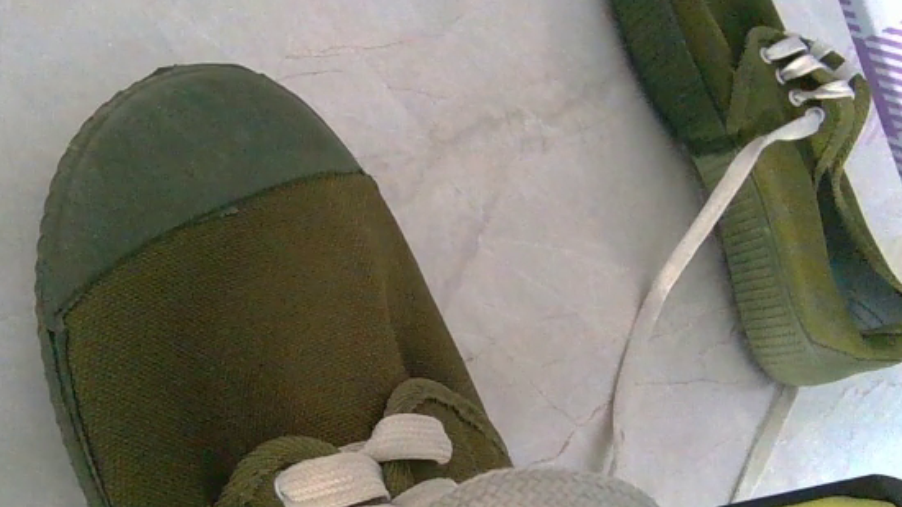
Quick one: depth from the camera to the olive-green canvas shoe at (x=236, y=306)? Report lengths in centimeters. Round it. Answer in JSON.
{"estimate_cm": 14}
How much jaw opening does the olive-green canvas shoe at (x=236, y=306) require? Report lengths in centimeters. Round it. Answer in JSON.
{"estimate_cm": 9}
